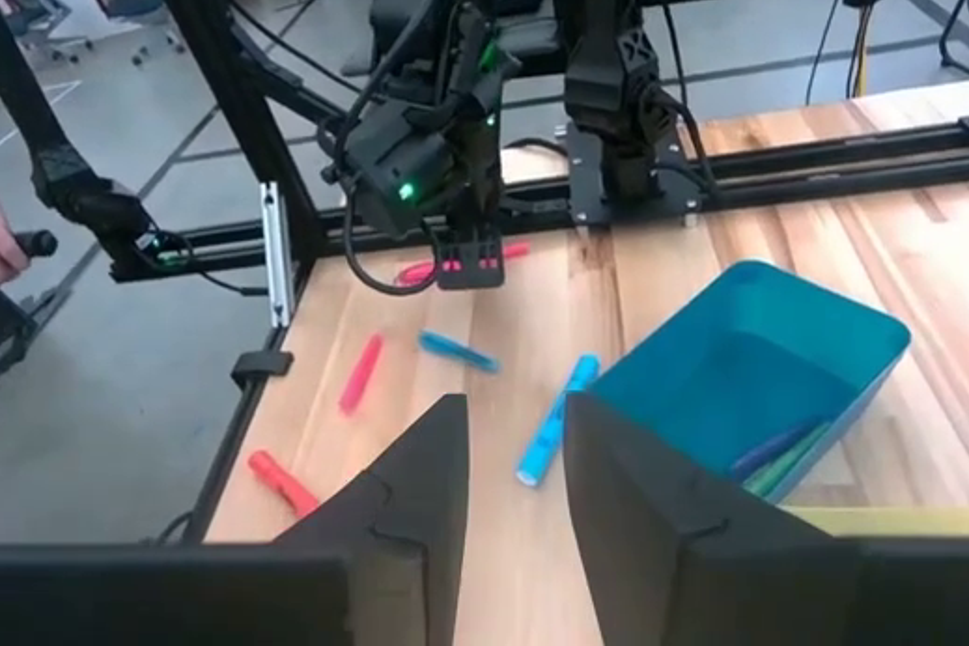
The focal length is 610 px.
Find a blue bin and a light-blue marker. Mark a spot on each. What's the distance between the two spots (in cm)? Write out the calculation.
Blue bin: at (772, 357), depth ≈ 47.5 cm
Light-blue marker: at (544, 449), depth ≈ 44.4 cm
Gap across the image ≈ 19.5 cm
Depth gap = 47.5 − 44.4 = 3.1 cm
Distance = √(gap across the image² + depth gap²) = √(19.5² + 3.1²) = 19.7 cm
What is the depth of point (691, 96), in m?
2.49
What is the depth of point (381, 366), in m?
0.56
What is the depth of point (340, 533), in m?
0.06
